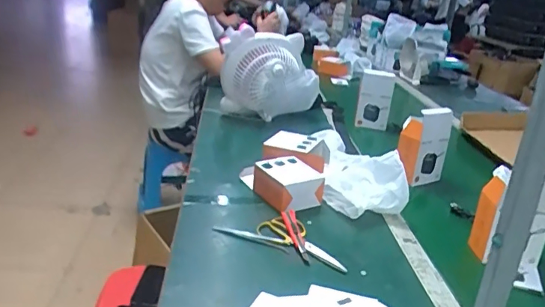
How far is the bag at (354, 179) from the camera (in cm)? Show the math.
Edge pixels: (323, 190), (409, 190)
Actual size ≈ 18.7 cm
Size in the image = 409 − 323 = 86 px
Focal length ≈ 480 px
Depth = focal length × actual size ÷ size in the image = 480 × 18.7 ÷ 86 = 104.4 cm
